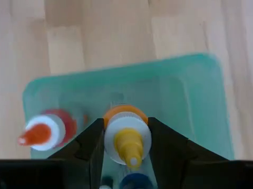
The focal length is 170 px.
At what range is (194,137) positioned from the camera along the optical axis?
0.716ft

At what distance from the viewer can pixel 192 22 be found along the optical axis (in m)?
0.23

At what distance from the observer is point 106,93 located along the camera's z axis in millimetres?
216

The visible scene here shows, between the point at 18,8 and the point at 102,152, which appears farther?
the point at 18,8

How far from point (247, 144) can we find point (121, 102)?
0.536 feet

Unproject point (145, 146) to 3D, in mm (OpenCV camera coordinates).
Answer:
(10, 27, 87)

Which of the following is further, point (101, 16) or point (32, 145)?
point (101, 16)

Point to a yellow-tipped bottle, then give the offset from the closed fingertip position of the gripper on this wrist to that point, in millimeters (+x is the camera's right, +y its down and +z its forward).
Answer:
(125, 141), offset (-1, 2, -31)

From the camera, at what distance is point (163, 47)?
22.4 centimetres

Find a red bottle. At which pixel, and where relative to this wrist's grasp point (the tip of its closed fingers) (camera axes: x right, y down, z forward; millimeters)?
(47, 130), offset (-57, 6, 6)

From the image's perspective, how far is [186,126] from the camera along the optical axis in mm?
218

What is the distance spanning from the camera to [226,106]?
0.22 metres

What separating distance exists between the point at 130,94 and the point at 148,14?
0.11 m

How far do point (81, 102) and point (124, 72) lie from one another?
0.07 metres

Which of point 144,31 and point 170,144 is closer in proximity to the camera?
point 170,144

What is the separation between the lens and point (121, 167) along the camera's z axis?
20.9 centimetres

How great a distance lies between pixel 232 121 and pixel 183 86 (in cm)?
7.4

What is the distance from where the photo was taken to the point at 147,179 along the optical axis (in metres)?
0.14

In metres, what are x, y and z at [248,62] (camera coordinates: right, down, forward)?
(0.153, -0.041, 0.228)
